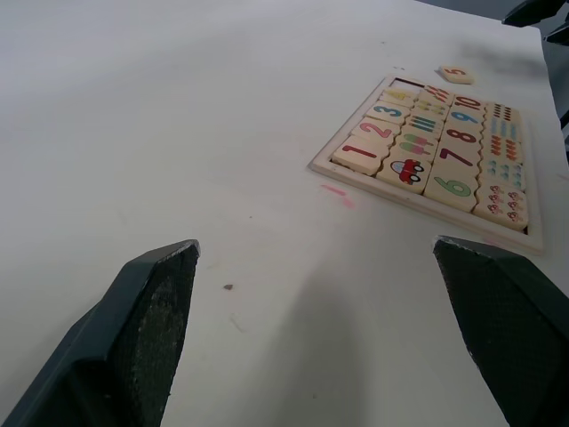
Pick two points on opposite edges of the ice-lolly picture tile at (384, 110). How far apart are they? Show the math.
True span ≈ 2.7 cm
Opposite edges: (371, 107), (405, 116)
Apparent span = √((405 − 371)² + (116 − 107)²) = 35 px
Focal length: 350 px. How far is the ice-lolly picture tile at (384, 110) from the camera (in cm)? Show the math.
Depth = focal length × true span ÷ apparent span = 350 × 2.7 ÷ 35 = 27.0 cm
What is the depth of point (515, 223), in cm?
18.8
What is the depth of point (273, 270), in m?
0.148
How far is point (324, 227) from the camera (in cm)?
17.2
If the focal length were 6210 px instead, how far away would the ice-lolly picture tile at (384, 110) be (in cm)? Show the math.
Depth = focal length × true span ÷ apparent span = 6210 × 2.7 ÷ 35 = 479.1 cm
